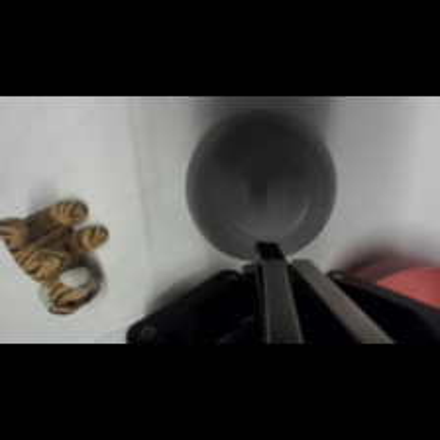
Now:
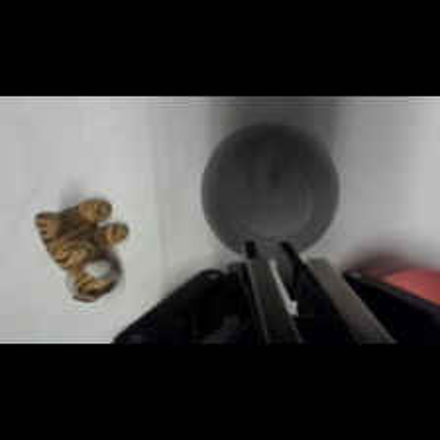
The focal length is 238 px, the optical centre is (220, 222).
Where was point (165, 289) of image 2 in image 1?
[152, 295]
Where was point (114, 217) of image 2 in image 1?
[91, 219]
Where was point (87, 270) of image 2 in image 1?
[62, 279]
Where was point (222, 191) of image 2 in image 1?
[210, 189]
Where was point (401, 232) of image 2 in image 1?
[400, 227]
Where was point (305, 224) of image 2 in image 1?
[301, 223]
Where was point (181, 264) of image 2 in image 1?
[168, 267]
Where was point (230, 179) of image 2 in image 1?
[218, 176]
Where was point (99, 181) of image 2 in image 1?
[71, 180]
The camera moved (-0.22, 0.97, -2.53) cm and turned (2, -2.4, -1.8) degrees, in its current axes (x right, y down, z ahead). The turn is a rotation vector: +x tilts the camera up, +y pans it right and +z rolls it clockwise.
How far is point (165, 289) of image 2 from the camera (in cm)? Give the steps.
Same point in image 1: (152, 295)
Lens distortion: small
Corrected for the turn = (152, 295) rotated by (-2, 2.4, 1.8) degrees = (160, 301)
Parallax in y = 301 - 289 = 12 px
Pixels from centre = 301 - 222 = 79 px
Depth = (focal length * move down - pixels from centre * move ahead) / parallax = (238 * 0.97 - 79 * (-2.53)) / 12 = (230.86 - (-199.87)) / 12 = 430.73 / 12 = 35.9 cm
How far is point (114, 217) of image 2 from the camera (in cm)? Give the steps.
Same point in image 1: (91, 219)
Lens distortion: small
Corrected for the turn = (91, 219) rotated by (-2, 2.4, 1.8) degrees = (104, 223)
Parallax in x = 104 - 114 = -10 px
Pixels from centre = 104 - 220 = -116 px
Depth = (focal length * move right - pixels from centre * move ahead) / parallax = (238 * (-0.22) - (-116) * (-2.53)) / (-10) = (-52.36 - 293.48) / (-10) = -345.84 / (-10) = 34.6 cm
